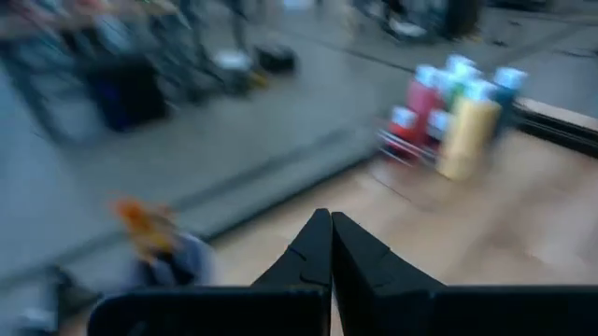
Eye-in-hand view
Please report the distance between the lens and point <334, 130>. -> I'd say 234.1 cm.
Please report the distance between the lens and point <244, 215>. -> I'd say 45.3 cm.
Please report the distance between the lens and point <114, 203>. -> I'd say 175.8 cm.
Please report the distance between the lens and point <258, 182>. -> I'd say 187.5 cm.
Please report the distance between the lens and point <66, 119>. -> I'd say 258.7 cm.
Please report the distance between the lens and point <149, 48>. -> I'd say 239.5 cm.
